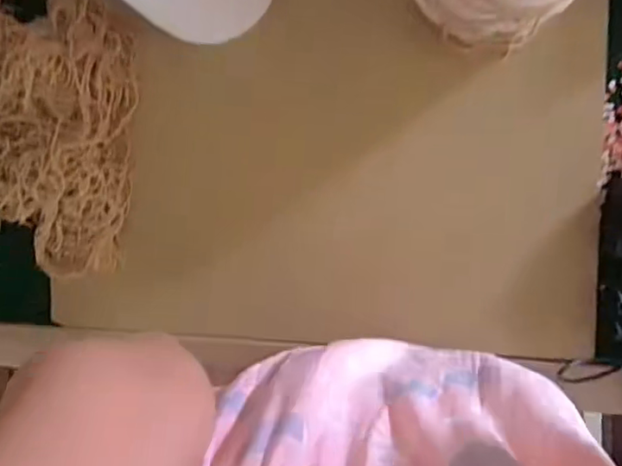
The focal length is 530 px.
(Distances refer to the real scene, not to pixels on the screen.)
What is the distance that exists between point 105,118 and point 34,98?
0.239 feet

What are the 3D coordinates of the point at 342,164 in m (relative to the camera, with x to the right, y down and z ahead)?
(0.037, -0.082, 0.629)

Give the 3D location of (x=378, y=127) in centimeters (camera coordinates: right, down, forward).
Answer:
(7.7, -12.2, 61.2)

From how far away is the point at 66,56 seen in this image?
0.544 meters

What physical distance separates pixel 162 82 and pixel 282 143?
0.153m

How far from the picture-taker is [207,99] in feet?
1.989

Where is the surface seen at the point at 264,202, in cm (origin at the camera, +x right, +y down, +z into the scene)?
(-5.6, -3.7, 63.9)

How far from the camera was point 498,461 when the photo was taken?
0.327 m

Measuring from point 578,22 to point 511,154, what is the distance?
136 mm

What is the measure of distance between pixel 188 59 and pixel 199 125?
74 mm

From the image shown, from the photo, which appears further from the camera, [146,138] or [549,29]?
[146,138]

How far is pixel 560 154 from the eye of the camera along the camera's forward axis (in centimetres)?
54.4

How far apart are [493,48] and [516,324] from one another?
287 mm

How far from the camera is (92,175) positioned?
1.850 ft

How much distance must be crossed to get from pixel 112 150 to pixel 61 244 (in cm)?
12.7

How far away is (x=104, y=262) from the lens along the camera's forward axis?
60.6cm

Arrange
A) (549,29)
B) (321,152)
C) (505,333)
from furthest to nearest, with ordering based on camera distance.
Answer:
(321,152), (505,333), (549,29)

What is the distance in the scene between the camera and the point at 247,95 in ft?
2.016

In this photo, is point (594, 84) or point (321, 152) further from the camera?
point (321, 152)

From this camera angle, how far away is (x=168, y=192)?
2.021 ft

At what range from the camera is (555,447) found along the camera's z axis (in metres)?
0.334

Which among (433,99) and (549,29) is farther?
(433,99)

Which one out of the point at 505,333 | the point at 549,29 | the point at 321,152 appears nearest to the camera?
the point at 549,29
